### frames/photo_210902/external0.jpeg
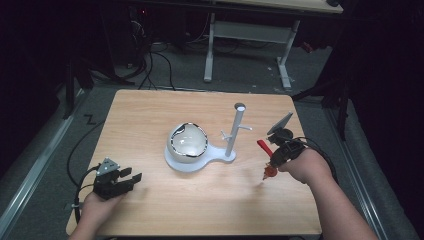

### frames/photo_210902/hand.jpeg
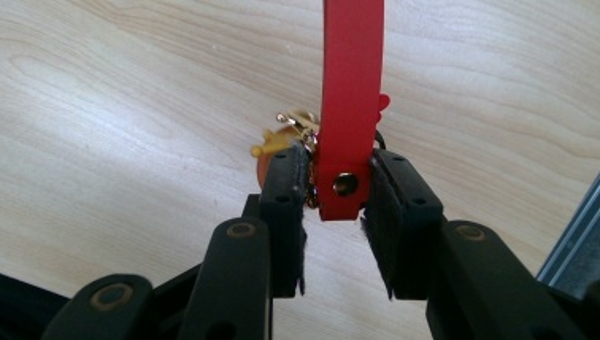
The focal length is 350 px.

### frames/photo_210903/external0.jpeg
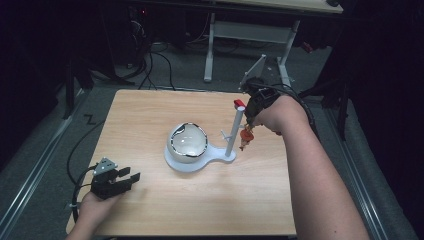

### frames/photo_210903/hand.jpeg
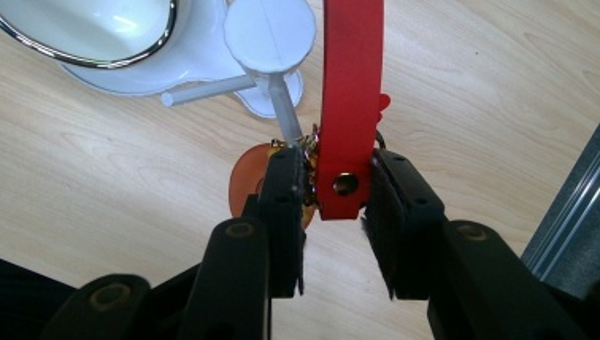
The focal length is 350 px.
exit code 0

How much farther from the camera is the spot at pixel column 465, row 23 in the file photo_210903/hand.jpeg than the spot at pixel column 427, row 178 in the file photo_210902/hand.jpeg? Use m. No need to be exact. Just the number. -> 0.09
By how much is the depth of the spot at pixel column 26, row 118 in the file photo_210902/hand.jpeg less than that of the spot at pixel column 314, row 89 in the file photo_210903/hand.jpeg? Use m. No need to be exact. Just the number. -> 0.11
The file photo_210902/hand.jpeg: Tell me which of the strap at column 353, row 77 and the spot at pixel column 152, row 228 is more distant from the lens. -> spot at pixel column 152, row 228
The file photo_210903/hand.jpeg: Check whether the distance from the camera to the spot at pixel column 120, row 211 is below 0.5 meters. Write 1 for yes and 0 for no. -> 1
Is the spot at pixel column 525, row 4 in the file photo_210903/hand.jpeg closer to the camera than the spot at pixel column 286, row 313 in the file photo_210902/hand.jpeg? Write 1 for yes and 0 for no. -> 0
